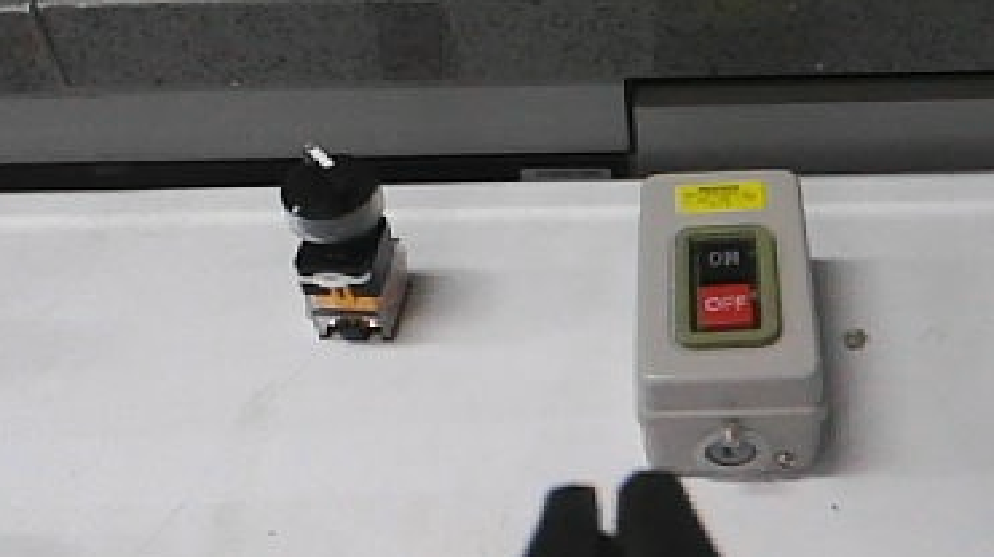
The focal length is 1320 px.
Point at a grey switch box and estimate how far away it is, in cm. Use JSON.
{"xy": [727, 330], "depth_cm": 40.8}
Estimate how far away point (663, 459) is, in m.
0.427
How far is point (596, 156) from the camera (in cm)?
55.4
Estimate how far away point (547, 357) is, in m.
0.476
